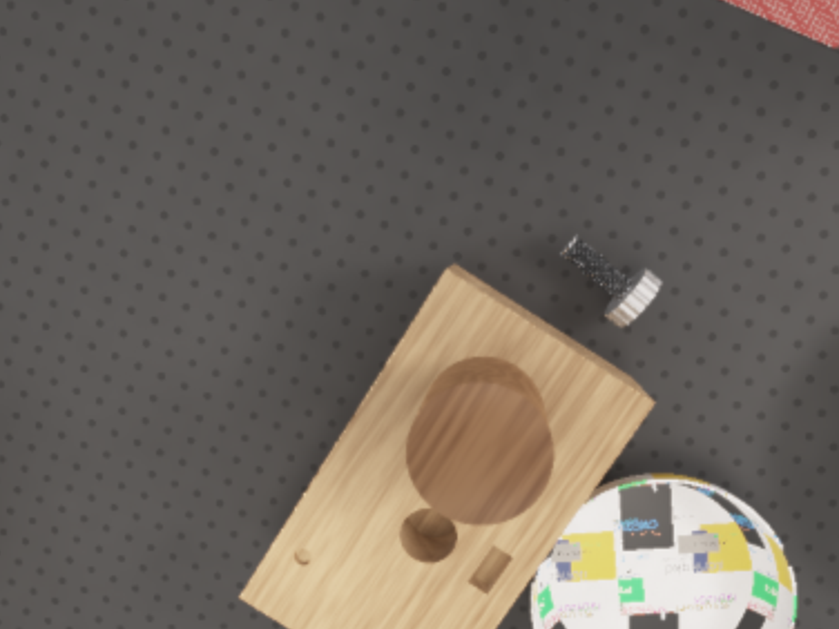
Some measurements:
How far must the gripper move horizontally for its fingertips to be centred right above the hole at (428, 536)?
About 22 mm.
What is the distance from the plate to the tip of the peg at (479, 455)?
About 45 mm.
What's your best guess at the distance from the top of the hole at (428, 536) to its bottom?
About 23 mm.
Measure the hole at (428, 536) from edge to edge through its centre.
About 21 mm.
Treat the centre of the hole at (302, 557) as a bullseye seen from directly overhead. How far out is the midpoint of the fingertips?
About 65 mm.
